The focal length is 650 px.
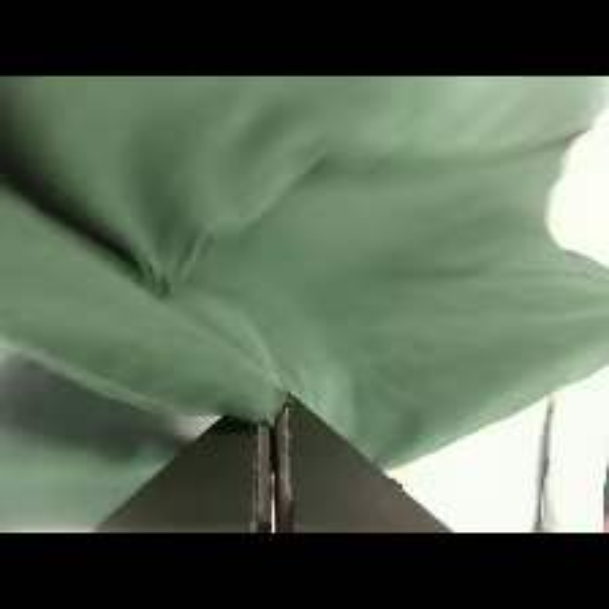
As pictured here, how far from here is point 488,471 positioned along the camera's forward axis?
654 mm

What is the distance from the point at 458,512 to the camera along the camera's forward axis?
0.62 meters

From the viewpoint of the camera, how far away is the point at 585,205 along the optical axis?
690 millimetres

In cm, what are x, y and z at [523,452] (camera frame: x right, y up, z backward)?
(26.4, -15.2, -71.9)

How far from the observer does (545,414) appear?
74.3 cm

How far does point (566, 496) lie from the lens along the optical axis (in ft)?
2.76

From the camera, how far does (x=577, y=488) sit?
2.856ft

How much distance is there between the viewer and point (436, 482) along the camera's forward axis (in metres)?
0.57

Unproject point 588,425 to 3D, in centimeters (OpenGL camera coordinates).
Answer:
(39.8, -14.5, -85.4)

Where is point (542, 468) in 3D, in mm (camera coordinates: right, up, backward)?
(308, -184, -778)

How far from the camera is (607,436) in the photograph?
91.8 centimetres

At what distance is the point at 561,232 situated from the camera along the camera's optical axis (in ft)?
2.14
